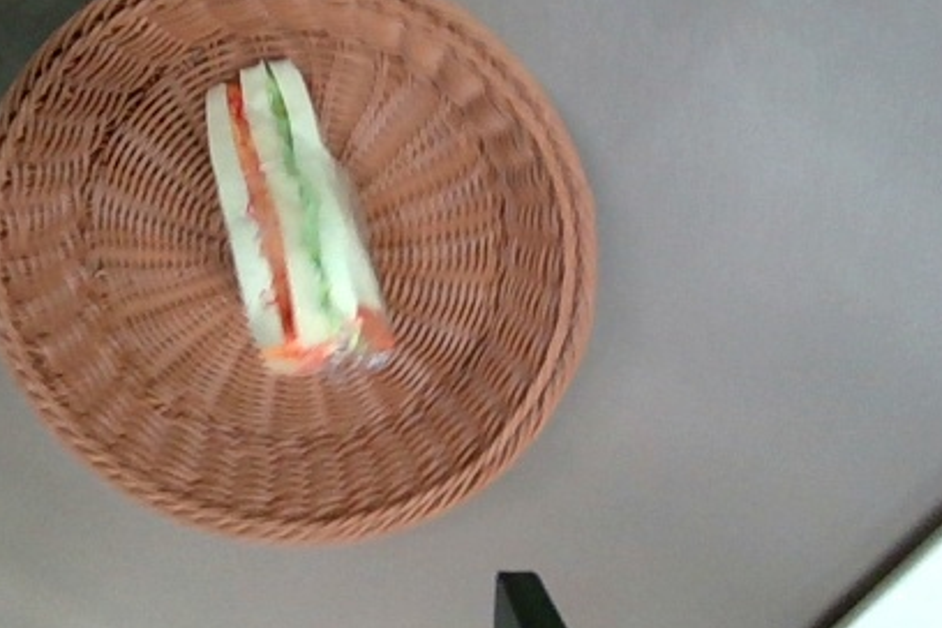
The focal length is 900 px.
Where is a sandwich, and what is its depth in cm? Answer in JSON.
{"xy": [292, 227], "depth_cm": 37.1}
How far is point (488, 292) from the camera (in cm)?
45.9
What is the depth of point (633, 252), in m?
0.461
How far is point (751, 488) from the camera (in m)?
0.498
